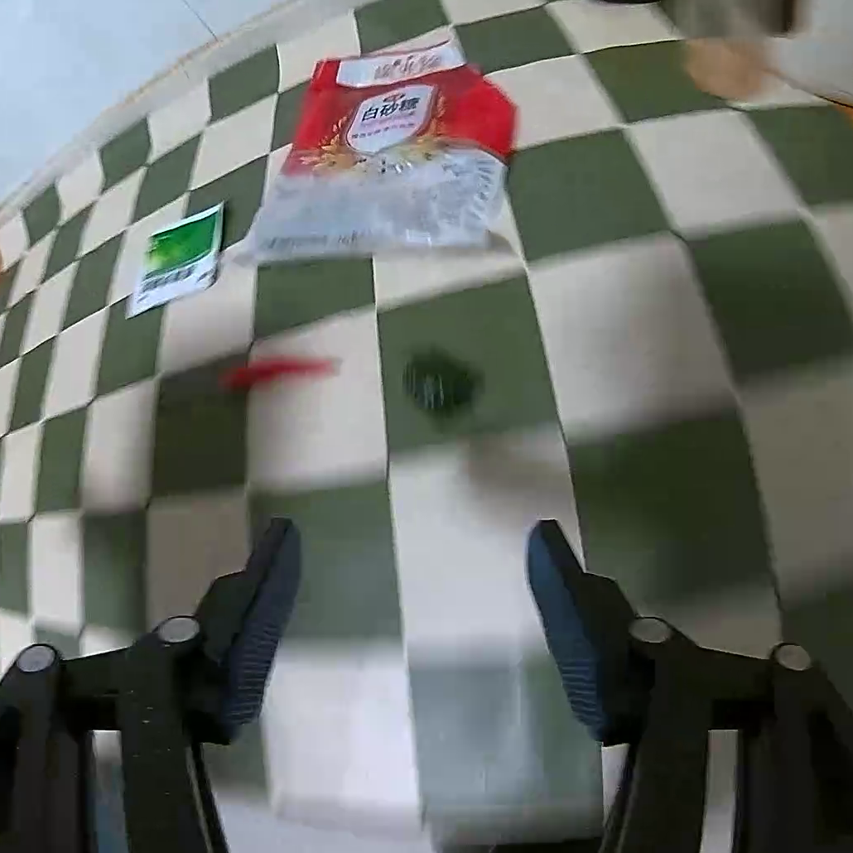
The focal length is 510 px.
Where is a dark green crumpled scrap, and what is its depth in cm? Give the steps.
Position in the image: (436, 381)
Edge pixels: (423, 413), (455, 356)
Size in pixels = sqrt((455 - 423)^2 + (413 - 356)^2) = 65 px
True size ≈ 2.8 cm
Distance = focal length * true size / size in pixels = 510 * 2.8 / 65 = 22.0 cm
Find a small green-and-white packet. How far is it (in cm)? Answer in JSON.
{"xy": [180, 256], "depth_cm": 30.8}
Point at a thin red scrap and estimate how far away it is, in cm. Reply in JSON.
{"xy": [275, 370], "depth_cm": 24.9}
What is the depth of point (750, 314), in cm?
17.7
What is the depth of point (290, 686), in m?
0.197
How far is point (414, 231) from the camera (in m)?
0.245
